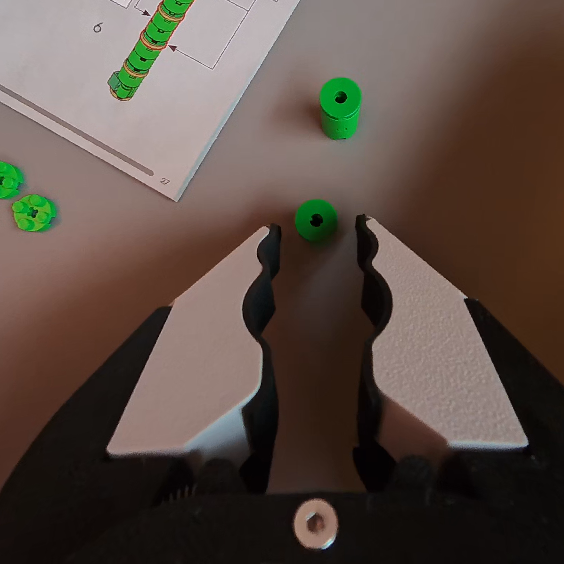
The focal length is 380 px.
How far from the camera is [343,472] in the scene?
15.7cm

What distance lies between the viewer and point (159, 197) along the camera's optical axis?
170mm

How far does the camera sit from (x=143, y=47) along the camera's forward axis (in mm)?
172

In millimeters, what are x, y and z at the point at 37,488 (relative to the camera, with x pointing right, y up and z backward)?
(-36, -31, -65)

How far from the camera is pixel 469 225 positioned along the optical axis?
5.95 inches

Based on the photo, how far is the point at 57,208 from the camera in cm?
17.6

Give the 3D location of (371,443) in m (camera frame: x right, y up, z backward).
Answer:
(0.037, -0.064, -0.154)

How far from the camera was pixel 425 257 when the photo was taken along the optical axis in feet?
0.504

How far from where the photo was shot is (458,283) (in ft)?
0.497

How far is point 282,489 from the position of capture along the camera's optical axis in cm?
16.0

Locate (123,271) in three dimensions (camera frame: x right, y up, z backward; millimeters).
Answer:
(-66, 5, -172)

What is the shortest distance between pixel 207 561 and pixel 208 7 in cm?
19.9

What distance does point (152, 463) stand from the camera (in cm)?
6.6
